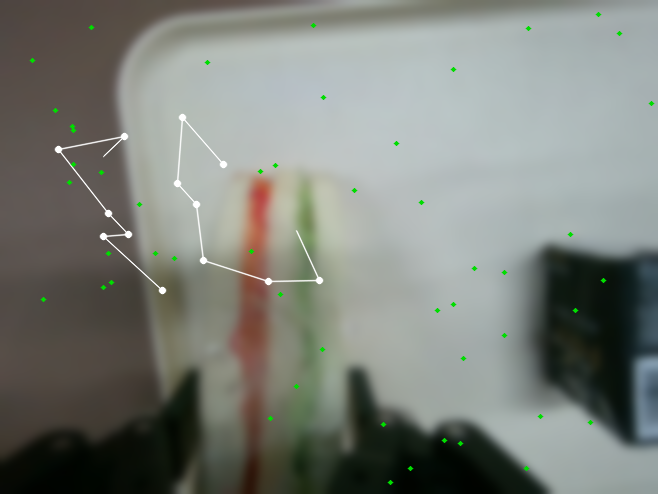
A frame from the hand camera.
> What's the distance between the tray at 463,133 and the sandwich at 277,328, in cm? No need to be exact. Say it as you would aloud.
Thirteen centimetres
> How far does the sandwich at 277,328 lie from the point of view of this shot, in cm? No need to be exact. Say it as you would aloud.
Thirteen centimetres
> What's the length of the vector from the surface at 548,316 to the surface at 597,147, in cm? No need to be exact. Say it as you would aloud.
Eight centimetres
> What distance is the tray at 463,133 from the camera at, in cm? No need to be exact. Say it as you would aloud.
Nineteen centimetres
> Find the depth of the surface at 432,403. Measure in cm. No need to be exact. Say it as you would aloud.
Twenty centimetres
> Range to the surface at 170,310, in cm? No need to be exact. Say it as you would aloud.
Nineteen centimetres
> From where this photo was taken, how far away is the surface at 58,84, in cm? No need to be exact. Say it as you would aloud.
Eighteen centimetres
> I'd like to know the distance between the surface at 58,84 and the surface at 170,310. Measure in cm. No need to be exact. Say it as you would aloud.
Twelve centimetres
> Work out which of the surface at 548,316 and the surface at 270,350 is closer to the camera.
The surface at 270,350
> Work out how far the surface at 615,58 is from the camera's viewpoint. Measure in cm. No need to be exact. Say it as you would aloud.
Nineteen centimetres
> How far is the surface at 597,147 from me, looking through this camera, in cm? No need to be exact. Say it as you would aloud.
Nineteen centimetres
